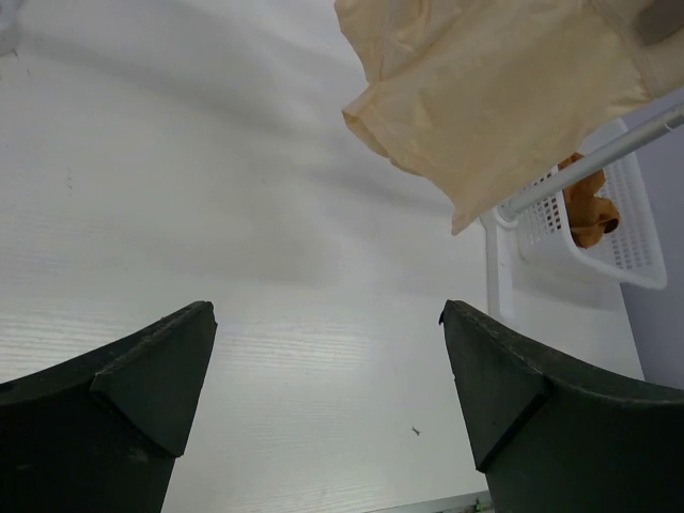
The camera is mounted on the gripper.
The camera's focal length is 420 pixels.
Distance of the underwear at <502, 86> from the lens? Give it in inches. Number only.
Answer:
11.5
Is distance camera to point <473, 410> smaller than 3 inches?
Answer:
no
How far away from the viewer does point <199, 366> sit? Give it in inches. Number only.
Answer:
5.3
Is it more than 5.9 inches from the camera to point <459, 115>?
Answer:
yes
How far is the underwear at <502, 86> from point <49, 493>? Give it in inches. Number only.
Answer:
12.6
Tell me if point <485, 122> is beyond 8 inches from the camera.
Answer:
yes
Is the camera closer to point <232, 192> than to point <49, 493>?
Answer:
no
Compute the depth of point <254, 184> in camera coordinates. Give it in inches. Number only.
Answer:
17.8
